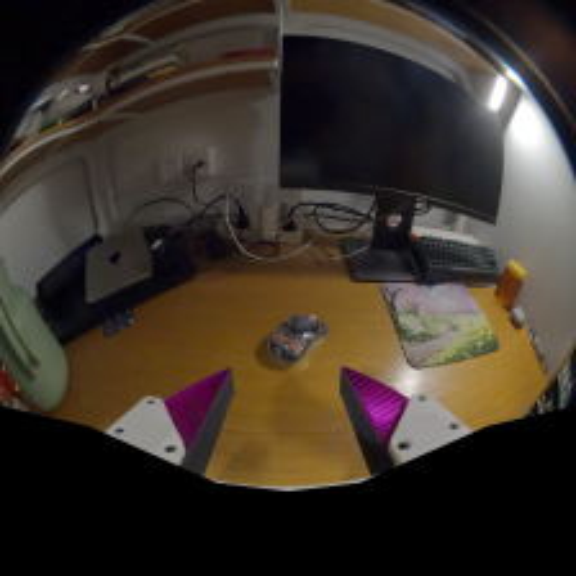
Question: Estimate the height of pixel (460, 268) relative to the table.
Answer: Roughly 51 millimeters

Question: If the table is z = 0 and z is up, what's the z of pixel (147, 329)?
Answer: Roughly 0 millimeters

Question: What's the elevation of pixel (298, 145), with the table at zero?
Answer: Roughly 259 millimeters

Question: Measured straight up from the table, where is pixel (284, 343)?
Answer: Roughly 24 millimeters

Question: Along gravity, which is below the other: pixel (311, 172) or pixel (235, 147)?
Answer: Pixel (311, 172)

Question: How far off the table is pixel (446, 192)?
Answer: Roughly 218 millimeters

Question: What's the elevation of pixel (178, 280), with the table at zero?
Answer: Roughly 15 millimeters

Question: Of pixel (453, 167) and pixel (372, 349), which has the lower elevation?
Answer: Pixel (372, 349)

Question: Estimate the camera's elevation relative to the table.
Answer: Roughly 275 millimeters

